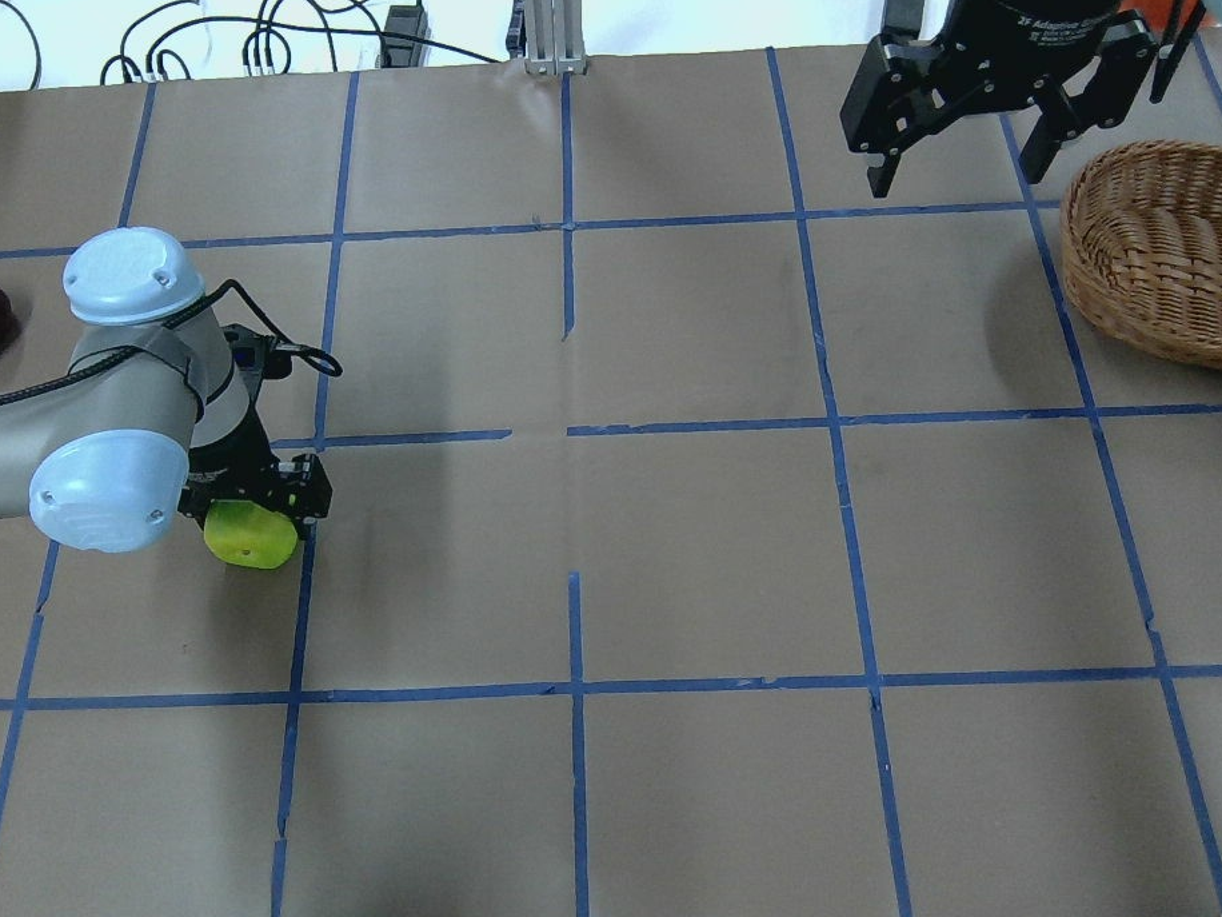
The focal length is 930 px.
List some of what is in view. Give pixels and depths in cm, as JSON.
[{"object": "black cables bundle", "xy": [264, 34], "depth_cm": 118.6}]
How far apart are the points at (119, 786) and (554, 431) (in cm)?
47.9
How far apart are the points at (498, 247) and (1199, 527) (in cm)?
70.0
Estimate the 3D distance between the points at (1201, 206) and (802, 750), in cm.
67.7
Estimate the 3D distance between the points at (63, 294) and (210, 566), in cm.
35.3
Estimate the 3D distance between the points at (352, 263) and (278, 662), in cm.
41.7
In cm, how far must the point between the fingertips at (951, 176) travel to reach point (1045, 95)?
8.5
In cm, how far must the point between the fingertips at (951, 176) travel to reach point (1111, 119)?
8.6
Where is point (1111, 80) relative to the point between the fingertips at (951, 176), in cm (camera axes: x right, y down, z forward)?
5.4, -3.0, -7.1
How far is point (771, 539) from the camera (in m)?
0.830
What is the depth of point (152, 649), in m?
0.820
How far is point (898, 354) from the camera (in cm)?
90.2
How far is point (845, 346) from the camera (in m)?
0.905
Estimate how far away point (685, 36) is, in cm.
118.6
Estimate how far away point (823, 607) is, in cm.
80.2
